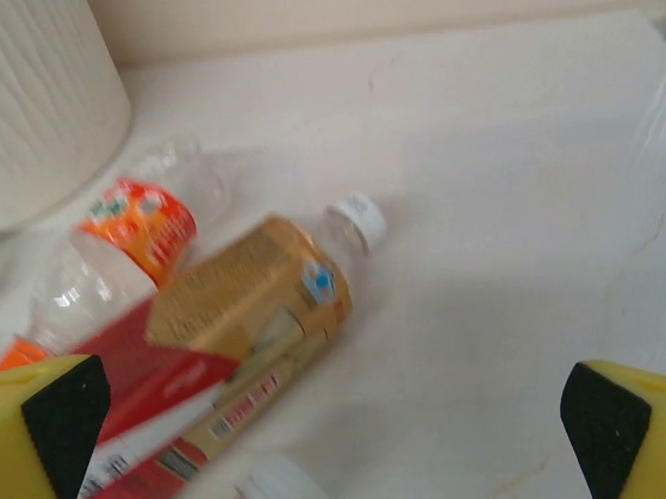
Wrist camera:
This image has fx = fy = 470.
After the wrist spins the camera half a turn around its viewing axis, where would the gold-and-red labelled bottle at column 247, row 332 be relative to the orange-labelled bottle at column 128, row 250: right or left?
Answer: left
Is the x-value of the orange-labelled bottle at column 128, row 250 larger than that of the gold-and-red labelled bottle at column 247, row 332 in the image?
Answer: no
